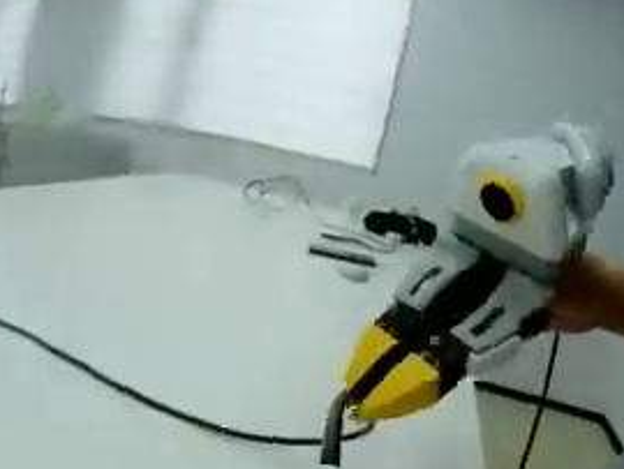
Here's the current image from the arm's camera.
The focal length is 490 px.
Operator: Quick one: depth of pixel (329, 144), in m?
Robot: Approximately 2.509 metres.
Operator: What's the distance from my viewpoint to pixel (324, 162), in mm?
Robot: Depth: 2524 millimetres.
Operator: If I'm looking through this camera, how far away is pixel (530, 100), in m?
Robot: Roughly 2.227 metres.
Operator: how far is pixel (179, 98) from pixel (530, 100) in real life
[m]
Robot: approx 1.878 metres
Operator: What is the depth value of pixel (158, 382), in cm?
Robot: Somewhere near 43.9 centimetres.
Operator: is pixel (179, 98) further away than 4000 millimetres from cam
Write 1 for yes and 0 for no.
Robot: 0
